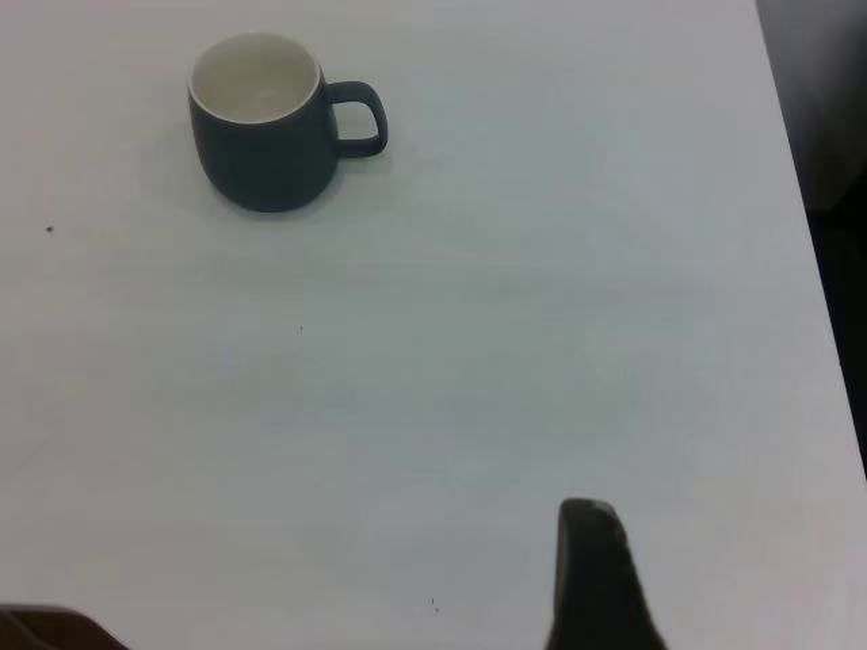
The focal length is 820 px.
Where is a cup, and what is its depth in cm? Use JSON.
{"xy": [268, 145], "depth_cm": 50.4}
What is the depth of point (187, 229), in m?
0.550
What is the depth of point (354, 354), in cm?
51.2
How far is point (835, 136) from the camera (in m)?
0.868
